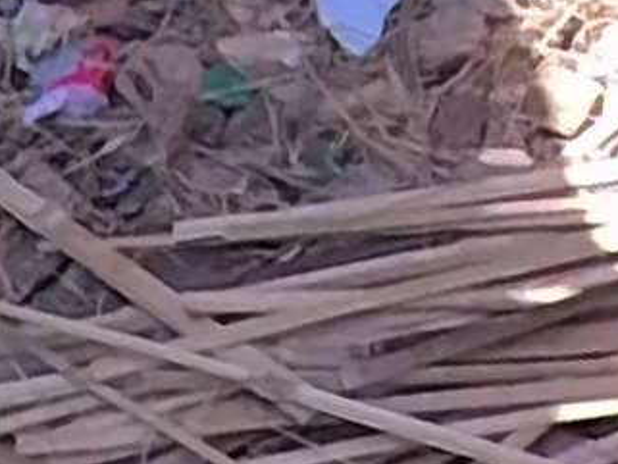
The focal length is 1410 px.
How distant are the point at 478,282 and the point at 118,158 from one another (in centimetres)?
31.1

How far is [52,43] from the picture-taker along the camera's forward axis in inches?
46.23

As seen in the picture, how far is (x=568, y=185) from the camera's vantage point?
100.9 centimetres

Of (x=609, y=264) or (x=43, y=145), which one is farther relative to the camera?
(x=43, y=145)

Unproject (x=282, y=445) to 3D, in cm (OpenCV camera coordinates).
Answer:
(-1.6, 13.0, 86.5)

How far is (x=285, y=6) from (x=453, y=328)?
441 millimetres

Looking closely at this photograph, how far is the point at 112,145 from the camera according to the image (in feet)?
3.540

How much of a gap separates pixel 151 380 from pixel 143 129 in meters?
0.264

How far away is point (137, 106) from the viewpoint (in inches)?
42.79

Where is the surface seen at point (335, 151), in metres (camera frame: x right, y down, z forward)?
(0.021, -0.062, 1.073)

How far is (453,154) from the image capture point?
3.481 feet

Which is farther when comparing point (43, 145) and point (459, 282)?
point (43, 145)

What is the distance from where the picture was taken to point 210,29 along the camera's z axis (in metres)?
1.164

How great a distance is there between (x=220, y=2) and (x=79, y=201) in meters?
0.254

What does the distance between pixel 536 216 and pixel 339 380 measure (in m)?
0.197

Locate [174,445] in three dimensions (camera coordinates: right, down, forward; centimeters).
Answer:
(-8.2, 13.0, 86.4)

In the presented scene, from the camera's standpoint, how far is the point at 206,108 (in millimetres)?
1086

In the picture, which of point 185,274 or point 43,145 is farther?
point 43,145

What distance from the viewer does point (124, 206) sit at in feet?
3.527

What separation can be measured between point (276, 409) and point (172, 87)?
0.330 metres

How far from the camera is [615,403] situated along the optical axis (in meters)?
0.883
